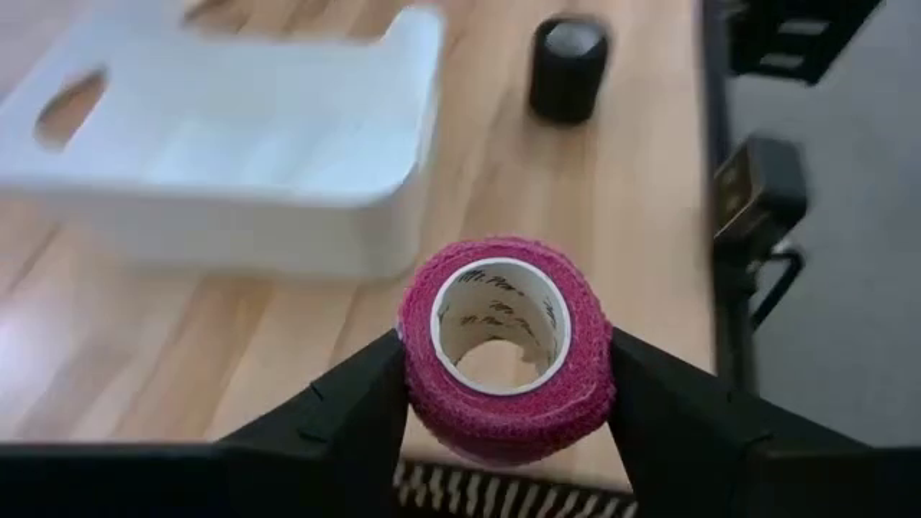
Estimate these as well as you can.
[request] 3 cm wide hole, the small pink fabric tape roll near (500, 288) pass or not
[reply] No.
[request] farther from camera: the black tape roll near (570, 49) or the small pink fabric tape roll near (500, 288)?
[reply] The black tape roll.
[request] Work out how far the black tape roll near (570, 49) is from the small pink fabric tape roll near (500, 288).
[reply] 22.0 cm.
